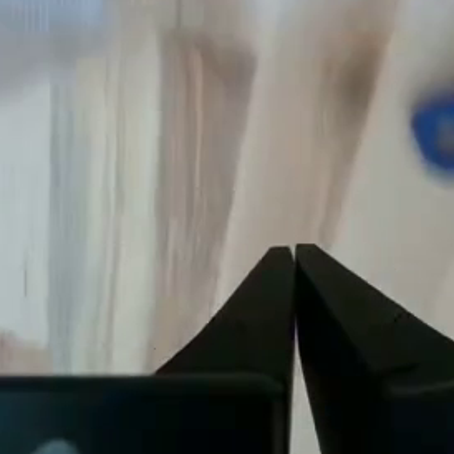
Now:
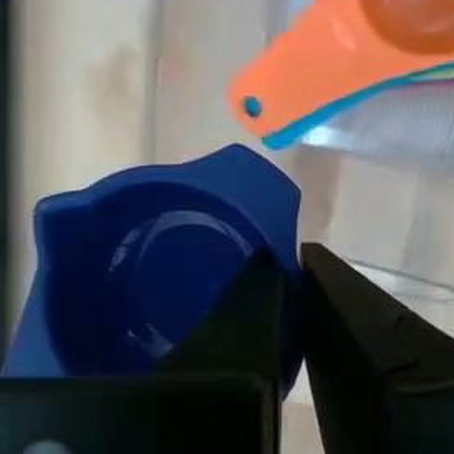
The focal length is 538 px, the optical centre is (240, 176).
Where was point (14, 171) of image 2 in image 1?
out of view
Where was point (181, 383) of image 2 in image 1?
on the gripper
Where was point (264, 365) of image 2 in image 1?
on the gripper
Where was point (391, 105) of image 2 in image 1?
out of view
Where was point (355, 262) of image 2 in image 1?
[6, 156]
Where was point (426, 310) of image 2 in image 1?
[87, 214]
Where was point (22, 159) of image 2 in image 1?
out of view
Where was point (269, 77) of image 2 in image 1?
out of view
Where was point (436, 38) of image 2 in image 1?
out of view
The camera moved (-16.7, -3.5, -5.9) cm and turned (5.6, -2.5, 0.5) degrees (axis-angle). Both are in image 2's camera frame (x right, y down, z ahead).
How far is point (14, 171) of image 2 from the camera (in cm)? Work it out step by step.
In image 1: out of view, so can't triangulate
Depth by eye ≈ 39.5 cm
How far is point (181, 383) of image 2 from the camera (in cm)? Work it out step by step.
In image 1: it moves with the camera, so can't triangulate
Depth by eye ≈ 3.5 cm
